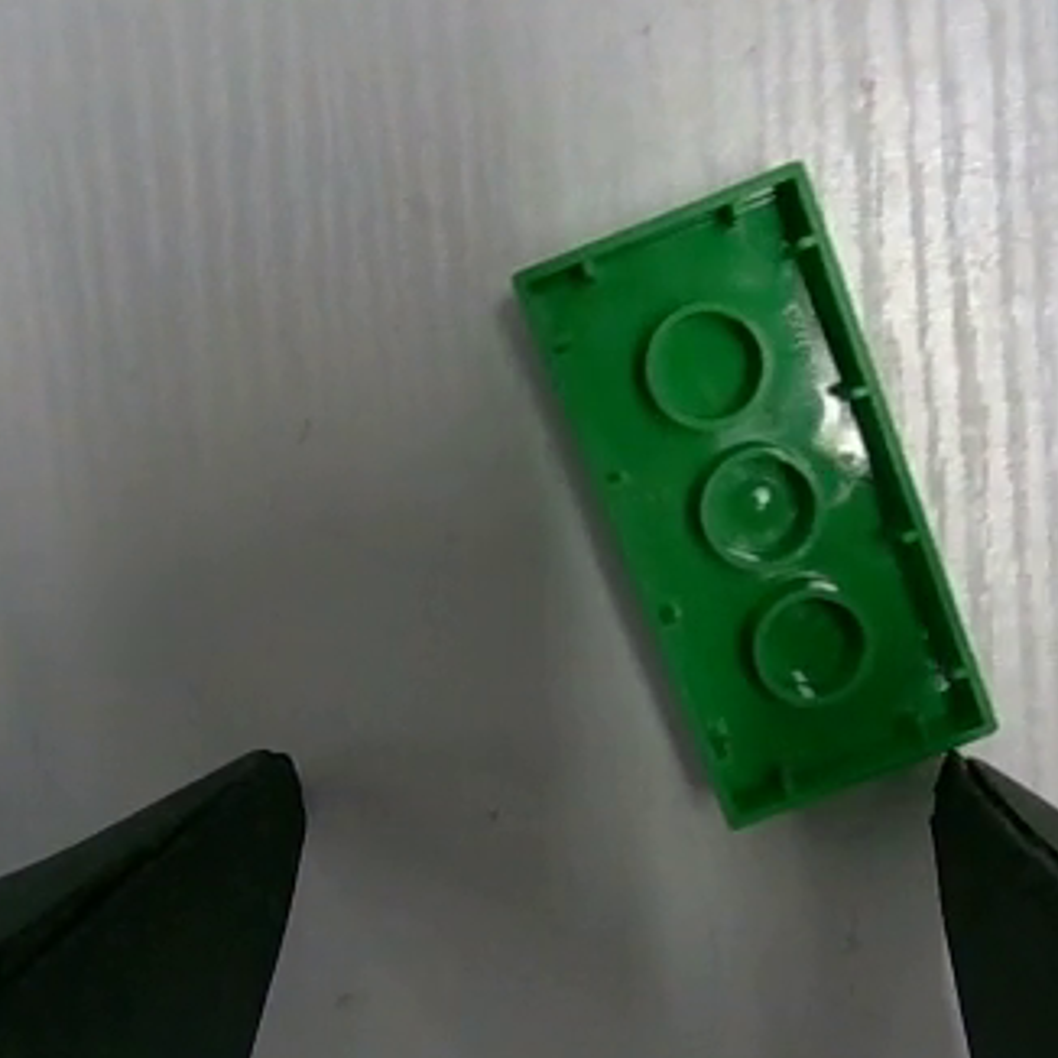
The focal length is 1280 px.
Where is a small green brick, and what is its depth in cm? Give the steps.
Position in the image: (702, 335)
Edges: (656, 220), (870, 778)
Apparent size = √((870 - 656)² + (778 - 220)²) = 598 px
Physical size ≈ 6.3 cm
Distance from the camera = focal length × physical size / apparent size = 1280 × 6.3 / 598 = 13.5 cm
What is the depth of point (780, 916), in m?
0.156
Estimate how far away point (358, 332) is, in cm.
14.0
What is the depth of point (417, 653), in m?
0.148
